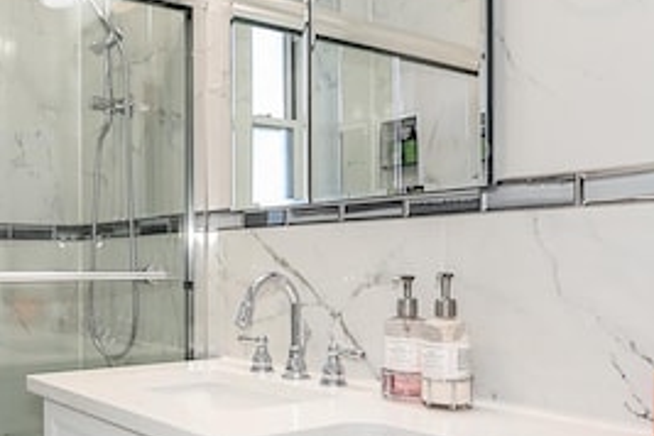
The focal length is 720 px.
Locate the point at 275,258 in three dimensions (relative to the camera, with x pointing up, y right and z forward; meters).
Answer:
(-0.10, -0.13, 1.68)

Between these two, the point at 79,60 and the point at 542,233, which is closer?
the point at 542,233

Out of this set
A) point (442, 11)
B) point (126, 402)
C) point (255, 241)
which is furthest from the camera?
point (255, 241)

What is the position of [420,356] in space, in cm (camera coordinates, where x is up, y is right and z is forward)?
(-24, 15, 127)

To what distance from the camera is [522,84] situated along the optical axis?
1.29m

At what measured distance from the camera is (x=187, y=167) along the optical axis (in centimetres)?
193

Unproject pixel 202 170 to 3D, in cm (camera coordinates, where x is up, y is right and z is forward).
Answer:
(13, -34, 190)

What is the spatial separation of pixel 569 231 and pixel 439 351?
0.26 m

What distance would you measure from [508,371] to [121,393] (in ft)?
2.20

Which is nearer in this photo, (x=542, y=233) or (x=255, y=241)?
(x=542, y=233)

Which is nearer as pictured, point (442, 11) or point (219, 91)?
point (442, 11)

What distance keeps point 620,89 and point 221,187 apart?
94 centimetres

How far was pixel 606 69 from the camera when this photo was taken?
1198 millimetres

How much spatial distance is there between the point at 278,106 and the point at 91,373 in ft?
2.45

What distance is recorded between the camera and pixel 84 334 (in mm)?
1784

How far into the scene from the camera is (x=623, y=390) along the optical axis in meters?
1.14

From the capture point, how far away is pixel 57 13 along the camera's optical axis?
72.5 inches

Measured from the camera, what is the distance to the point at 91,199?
1.87 m

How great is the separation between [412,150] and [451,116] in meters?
0.09

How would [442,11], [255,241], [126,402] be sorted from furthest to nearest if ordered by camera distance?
[255,241] > [442,11] > [126,402]

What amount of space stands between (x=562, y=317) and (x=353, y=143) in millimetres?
528

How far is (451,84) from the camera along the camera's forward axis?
53.8 inches

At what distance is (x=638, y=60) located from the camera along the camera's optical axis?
1.17 m
